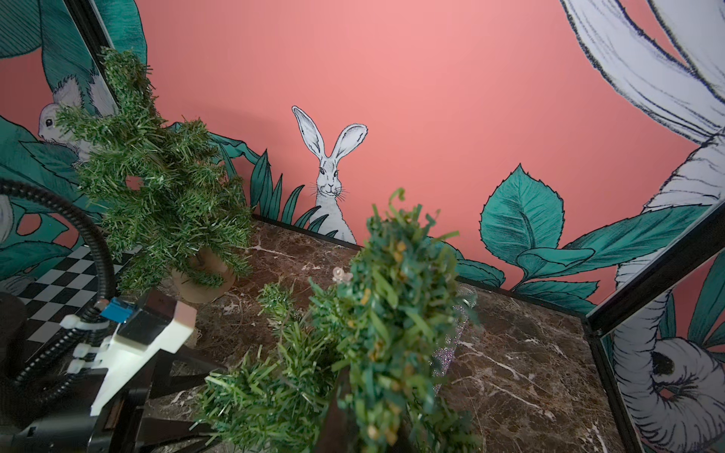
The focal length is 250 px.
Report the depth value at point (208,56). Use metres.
0.525 metres
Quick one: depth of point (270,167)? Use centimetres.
64.1 centimetres
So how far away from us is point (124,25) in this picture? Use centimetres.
53.9 centimetres
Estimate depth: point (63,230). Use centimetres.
58.9 centimetres
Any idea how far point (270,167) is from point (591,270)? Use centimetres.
75.3 centimetres
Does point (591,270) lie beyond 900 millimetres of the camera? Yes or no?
No
